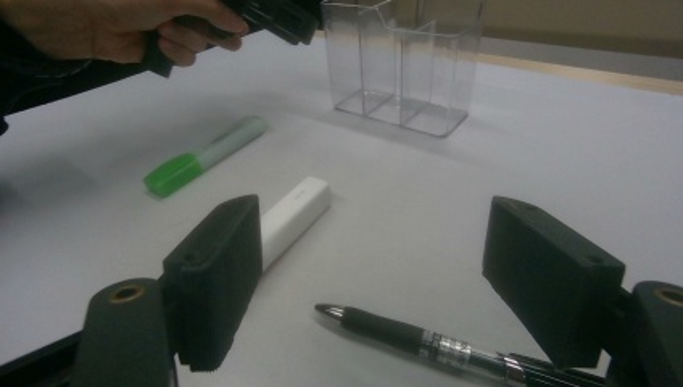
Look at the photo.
(1) For this image, determine the depth of the surface at x=537, y=255.
Solution: 0.077 m
(2) What's the camera depth reading for the surface at x=390, y=286?
Solution: 0.193 m
(3) nearer the camera? the surface at x=429, y=266 or the surface at x=92, y=18
Solution: the surface at x=429, y=266
(4) Guess how far the surface at x=313, y=104 is from the lens.
Solution: 0.381 m
